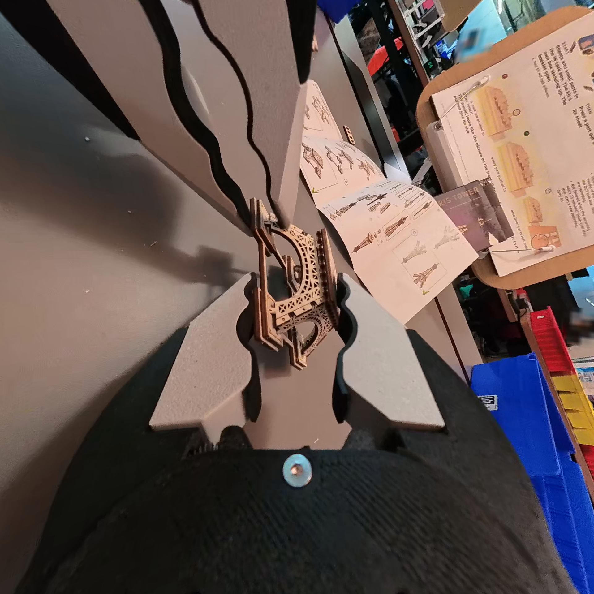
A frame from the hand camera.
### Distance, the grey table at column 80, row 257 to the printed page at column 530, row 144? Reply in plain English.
About 53.0 cm apart.

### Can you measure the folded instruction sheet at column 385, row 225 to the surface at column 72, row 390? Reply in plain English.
Estimated: 30.7 cm.

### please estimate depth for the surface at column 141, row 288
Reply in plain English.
Close to 13.1 cm.

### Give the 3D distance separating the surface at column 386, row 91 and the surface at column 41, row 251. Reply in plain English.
About 393.1 cm.

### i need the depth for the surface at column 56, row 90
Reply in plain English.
The depth is 12.9 cm.

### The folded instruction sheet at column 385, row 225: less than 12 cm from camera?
no

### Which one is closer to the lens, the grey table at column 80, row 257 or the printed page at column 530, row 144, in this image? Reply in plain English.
That would be the grey table.

